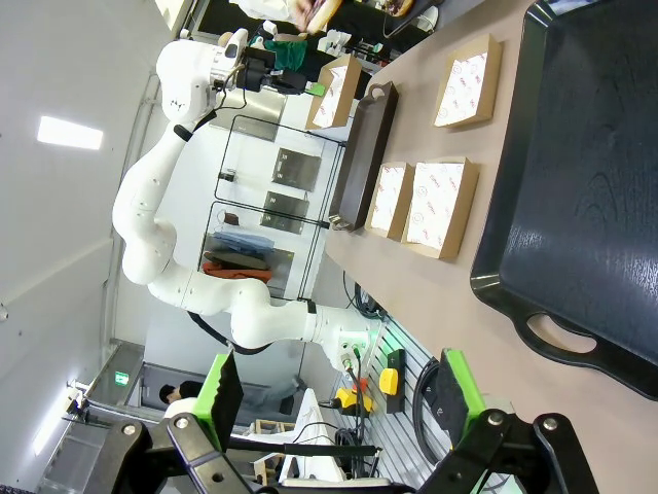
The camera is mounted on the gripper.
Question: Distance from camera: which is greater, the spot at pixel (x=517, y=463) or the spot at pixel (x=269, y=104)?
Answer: spot at pixel (x=269, y=104)

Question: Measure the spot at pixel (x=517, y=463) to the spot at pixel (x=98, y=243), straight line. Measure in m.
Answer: 4.09

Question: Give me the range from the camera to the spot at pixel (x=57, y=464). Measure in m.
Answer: 2.13

